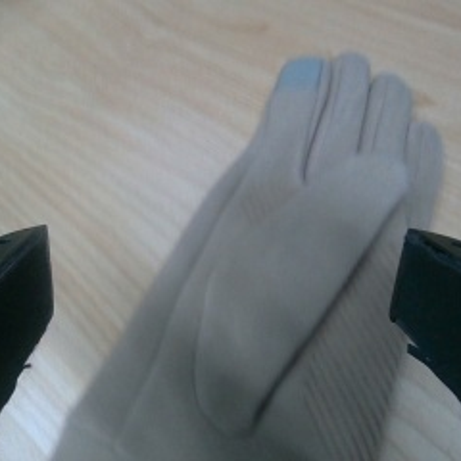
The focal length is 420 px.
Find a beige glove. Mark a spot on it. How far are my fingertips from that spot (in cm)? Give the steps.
Where the fingertips would meet: at (212, 254), depth ≈ 11.2 cm
Beige glove: at (246, 373), depth ≈ 13.6 cm
Ahead = object depth − fingertip depth = 13.6 − 11.2 = 2.4 cm
Right of the fingertips ≈ 1.3 cm
Down from the fingertips ≈ 4.0 cm
Distance = √(ahead² + right² + down²) = √(2.4² + 1.3² + 4.0²) = 4.8 cm
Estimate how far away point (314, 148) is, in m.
0.170
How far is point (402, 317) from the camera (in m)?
0.091
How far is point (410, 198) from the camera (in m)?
0.165
